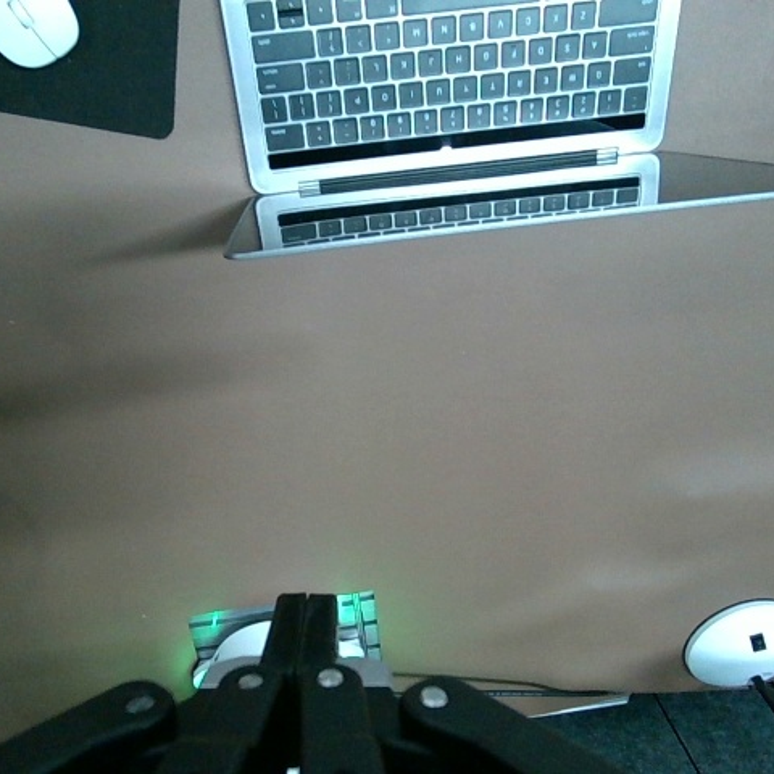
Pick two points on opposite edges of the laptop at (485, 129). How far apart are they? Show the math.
True size ≈ 30.5 cm
Edge pixels: (242, 129), (663, 129)
Size in pixels = 663 - 242 = 421 px
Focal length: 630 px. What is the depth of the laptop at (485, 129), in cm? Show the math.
Distance from the camera = focal length * true size / size in pixels = 630 * 30.5 / 421 = 45.6 cm
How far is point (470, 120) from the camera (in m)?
0.438
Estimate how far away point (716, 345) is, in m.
0.551
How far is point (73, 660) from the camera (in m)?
0.665
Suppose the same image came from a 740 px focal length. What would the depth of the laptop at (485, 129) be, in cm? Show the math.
Distance from the camera = focal length * true size / size in pixels = 740 * 30.5 / 421 = 53.6 cm
